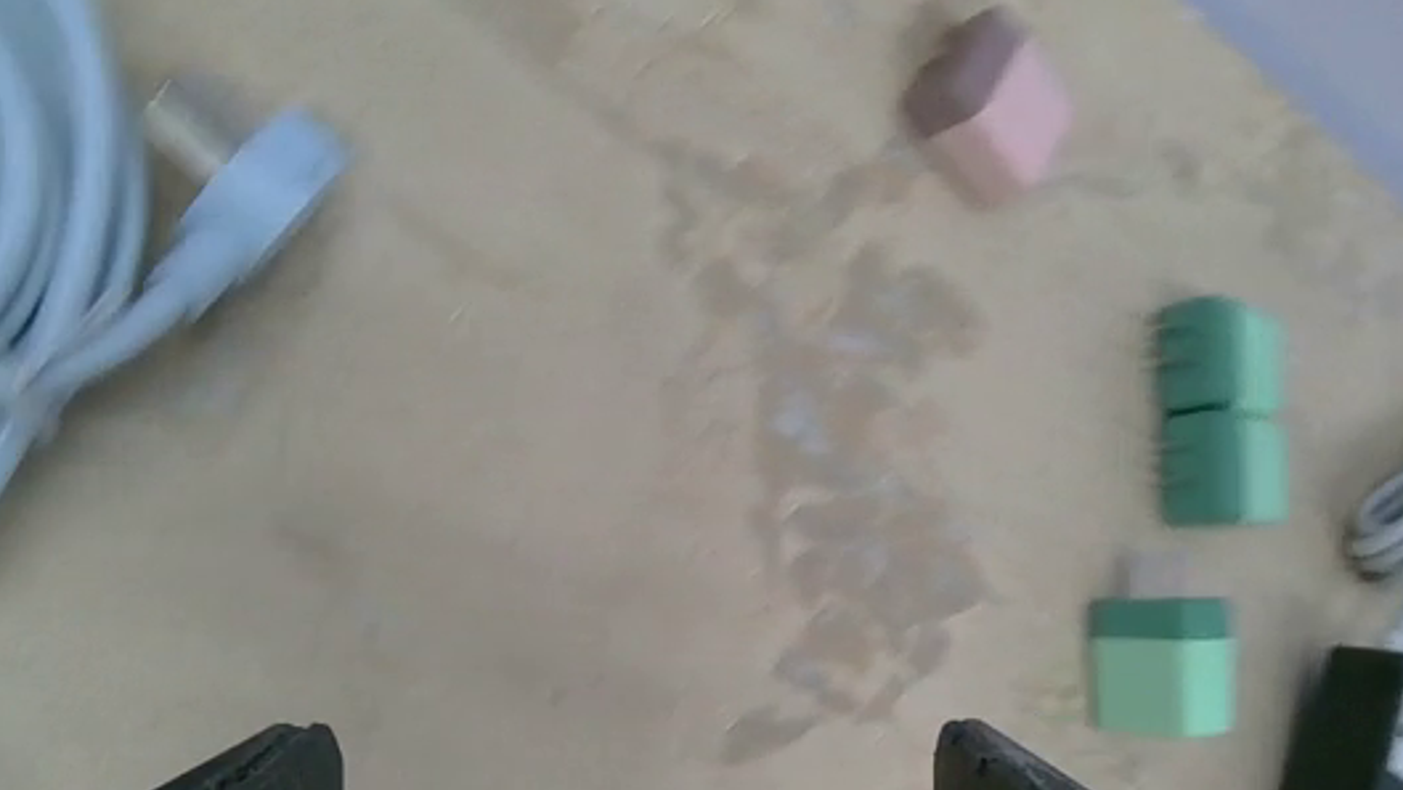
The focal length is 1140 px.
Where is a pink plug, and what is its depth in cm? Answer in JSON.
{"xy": [990, 107], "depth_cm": 34.6}
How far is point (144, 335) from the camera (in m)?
0.202
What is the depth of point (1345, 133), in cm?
52.3
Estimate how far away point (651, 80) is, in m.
0.308
